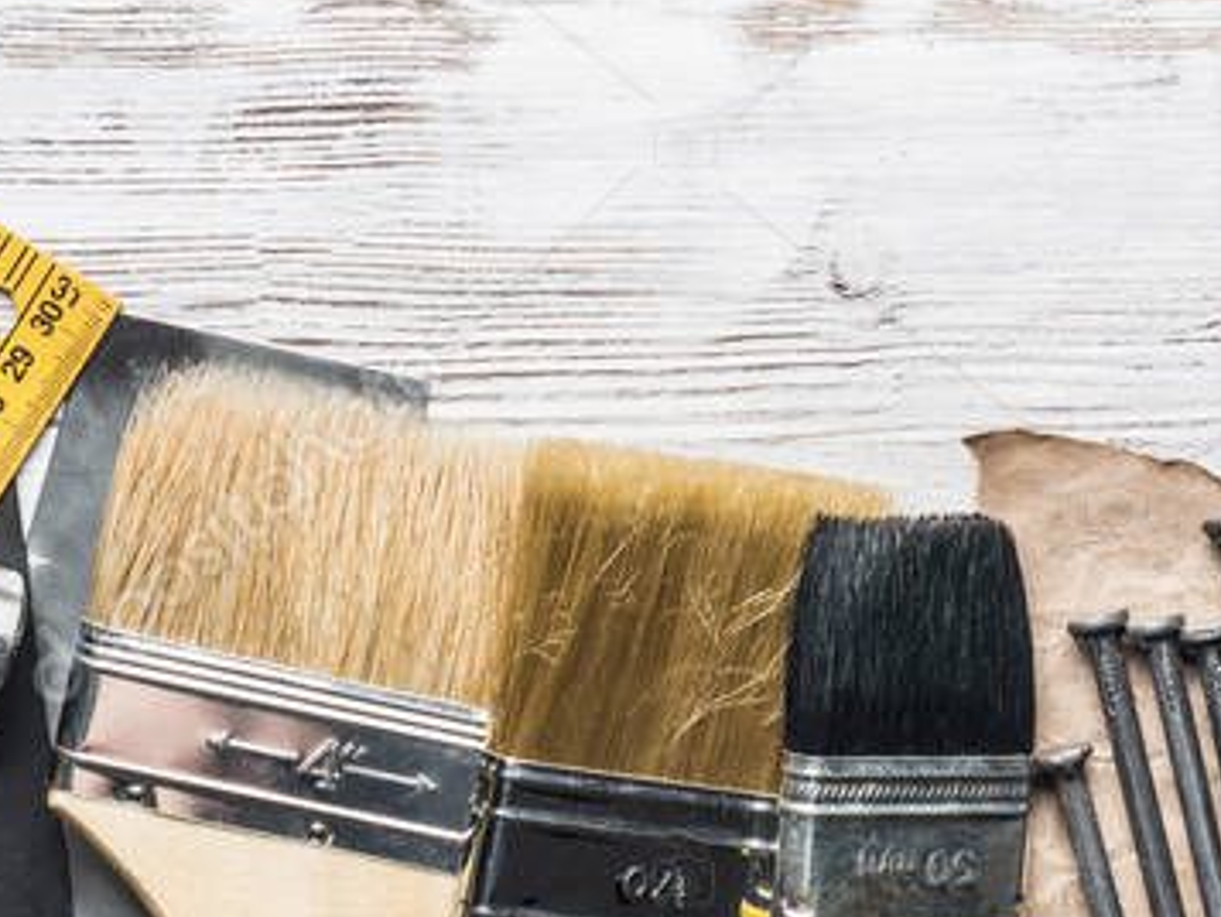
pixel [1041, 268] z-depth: 796 millimeters
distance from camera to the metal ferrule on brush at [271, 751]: 765 millimeters
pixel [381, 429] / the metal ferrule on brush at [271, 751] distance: 67 millimeters
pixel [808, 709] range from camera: 765 millimeters
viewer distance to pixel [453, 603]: 773 millimeters
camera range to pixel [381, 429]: 784 millimeters
